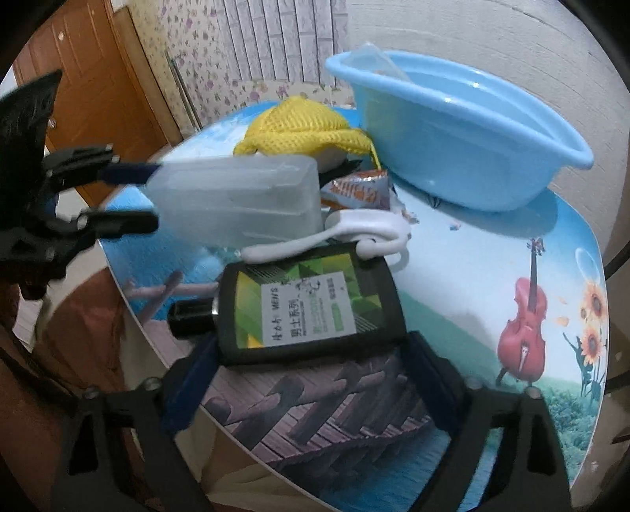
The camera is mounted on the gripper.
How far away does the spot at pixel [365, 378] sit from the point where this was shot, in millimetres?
Approximately 109 mm.
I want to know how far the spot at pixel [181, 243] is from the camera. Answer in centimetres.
Approximately 17.5 cm.
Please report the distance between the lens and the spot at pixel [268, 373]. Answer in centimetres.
Approximately 11.5 cm.
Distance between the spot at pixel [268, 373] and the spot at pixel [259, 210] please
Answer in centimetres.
Approximately 8.3 cm.
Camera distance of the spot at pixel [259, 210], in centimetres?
Approximately 11.7 cm.
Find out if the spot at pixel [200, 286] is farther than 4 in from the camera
Yes.
